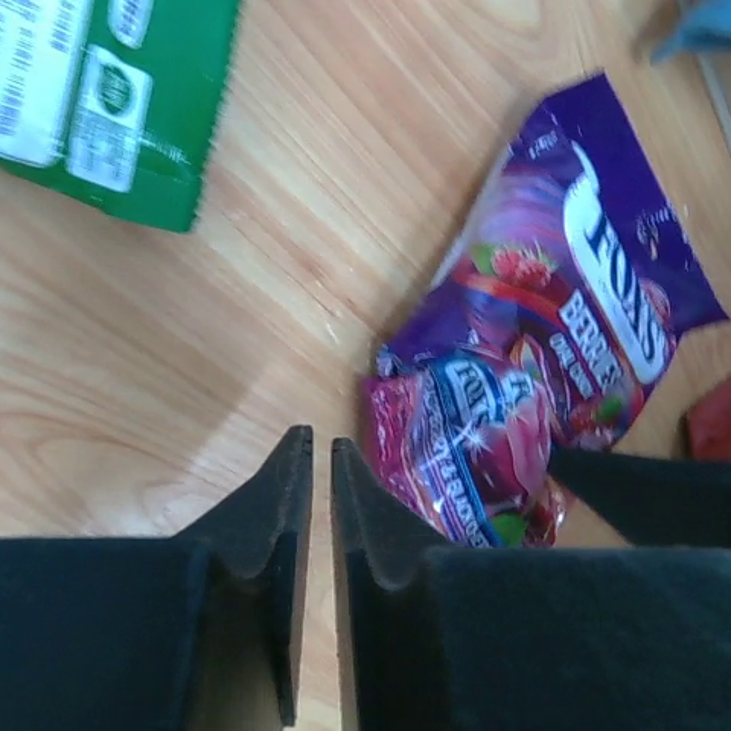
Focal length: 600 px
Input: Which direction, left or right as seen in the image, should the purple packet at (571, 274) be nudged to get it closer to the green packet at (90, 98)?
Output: left
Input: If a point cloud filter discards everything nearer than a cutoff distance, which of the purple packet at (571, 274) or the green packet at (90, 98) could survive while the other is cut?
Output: the purple packet
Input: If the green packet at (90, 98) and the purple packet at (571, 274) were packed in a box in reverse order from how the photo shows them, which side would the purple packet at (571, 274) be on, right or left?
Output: left
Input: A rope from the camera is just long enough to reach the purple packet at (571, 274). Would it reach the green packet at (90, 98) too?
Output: yes
